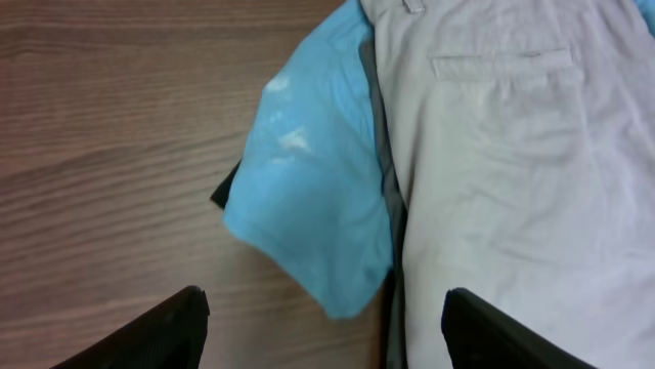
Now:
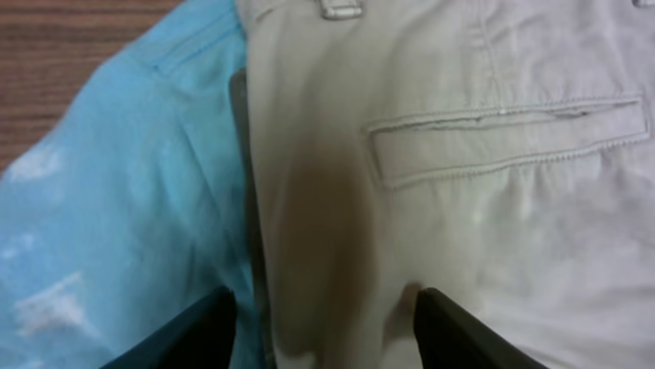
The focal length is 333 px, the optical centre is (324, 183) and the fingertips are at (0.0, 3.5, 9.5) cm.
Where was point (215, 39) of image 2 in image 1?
[351, 27]
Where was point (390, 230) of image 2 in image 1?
[439, 97]
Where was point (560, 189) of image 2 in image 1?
[523, 90]
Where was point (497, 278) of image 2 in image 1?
[490, 127]
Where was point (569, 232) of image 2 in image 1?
[526, 108]
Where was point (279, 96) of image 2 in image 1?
[390, 47]
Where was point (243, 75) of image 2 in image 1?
[366, 42]
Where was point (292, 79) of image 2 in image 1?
[396, 40]
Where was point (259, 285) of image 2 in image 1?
[381, 134]
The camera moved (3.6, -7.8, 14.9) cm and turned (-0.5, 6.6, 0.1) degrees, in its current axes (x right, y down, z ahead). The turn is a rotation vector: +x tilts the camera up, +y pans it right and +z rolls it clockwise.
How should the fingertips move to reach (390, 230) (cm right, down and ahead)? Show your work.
In image 1: (439, 97)
Lens distortion: small
Corrected for the turn = (439, 97) rotated by (0.5, -6.6, -0.1) degrees = (398, 97)
Disparity in y = 97 - 230 = -133 px
Pixels from centre = 97 - 183 = -86 px
Depth = (focal length * move down - pixels from centre * move ahead) / disparity = (333 * (-7.8) - (-86) * 14.9) / (-133) = (-2597.4 - (-1281.4)) / (-133) = -1316 / (-133) = 9.9 cm
Right of the camera = (x - centre x) * depth / focal length = (390 - 324) * 9.9 / 333 = 2.0 cm
Down from the camera = (y - centre y) * depth / focal length = (230 - 183) * 9.9 / 333 = 1.4 cm
From the fingertips = (right, down, depth) - fingertips = (2.0, 1.4, 9.9) - (0.0, 3.5, 9.5) = (2.0, -2.1, 0.4) cm
Would the fingertips close on that exact spot? maybe
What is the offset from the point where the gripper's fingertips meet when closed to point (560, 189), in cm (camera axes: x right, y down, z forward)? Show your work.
In image 1: (523, 90)
Lens distortion: small
Corrected for the turn = (523, 90) rotated by (0.5, -6.6, -0.1) degrees = (474, 92)
Disparity in y = 92 - 189 = -97 px
Pixels from centre = 92 - 183 = -91 px
Depth = (focal length * move down - pixels from centre * move ahead) / disparity = (333 * (-7.8) - (-91) * 14.9) / (-97) = (-2597.4 - (-1355.9)) / (-97) = -1241.5 / (-97) = 12.8 cm
Right of the camera = (x - centre x) * depth / focal length = (560 - 324) * 12.8 / 333 = 9.1 cm
Down from the camera = (y - centre y) * depth / focal length = (189 - 183) * 12.8 / 333 = 0.2 cm
From the fingertips = (right, down, depth) - fingertips = (9.1, 0.2, 12.8) - (0.0, 3.5, 9.5) = (9.1, -3.3, 3.3) cm
Would the fingertips close on that exact spot? no
